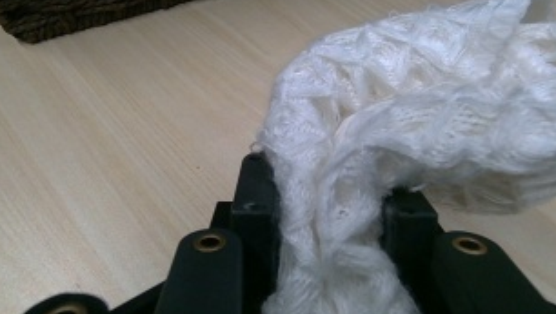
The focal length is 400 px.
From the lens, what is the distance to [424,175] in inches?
3.19

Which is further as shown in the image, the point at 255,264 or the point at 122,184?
the point at 122,184

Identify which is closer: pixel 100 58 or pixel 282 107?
pixel 282 107

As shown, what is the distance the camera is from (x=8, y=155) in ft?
0.581

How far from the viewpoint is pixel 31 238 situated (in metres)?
0.156

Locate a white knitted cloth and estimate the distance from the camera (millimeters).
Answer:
[438, 115], 79 millimeters

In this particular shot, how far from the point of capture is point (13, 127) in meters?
0.186

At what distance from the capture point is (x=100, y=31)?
22.4 cm

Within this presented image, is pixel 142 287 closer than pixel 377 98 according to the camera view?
No

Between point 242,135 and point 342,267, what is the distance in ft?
0.384

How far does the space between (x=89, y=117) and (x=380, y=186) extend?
157 mm

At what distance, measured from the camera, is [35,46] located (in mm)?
216

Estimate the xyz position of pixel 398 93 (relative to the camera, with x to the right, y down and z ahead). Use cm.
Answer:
(2.8, -1.5, 9.0)

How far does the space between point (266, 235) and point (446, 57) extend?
57 millimetres

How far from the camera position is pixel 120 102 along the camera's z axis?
0.195 meters

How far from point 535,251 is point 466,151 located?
11.1cm

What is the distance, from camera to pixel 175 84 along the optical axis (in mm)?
202

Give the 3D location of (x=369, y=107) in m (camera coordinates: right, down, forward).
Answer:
(0.021, -0.011, 0.089)
